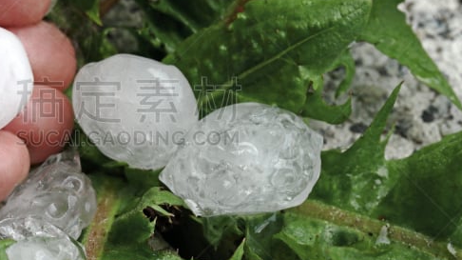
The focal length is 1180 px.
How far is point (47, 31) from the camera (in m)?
0.267
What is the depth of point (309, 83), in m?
0.237
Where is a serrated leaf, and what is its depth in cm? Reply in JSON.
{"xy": [274, 53], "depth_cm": 23.7}
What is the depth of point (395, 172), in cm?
24.2
